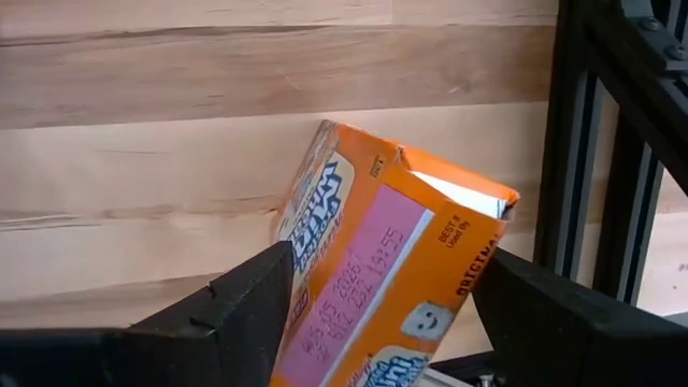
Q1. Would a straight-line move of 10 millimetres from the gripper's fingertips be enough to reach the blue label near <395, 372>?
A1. nope

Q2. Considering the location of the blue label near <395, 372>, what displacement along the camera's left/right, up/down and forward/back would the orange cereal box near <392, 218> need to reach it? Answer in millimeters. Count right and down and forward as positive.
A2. (+1, +40, +3)

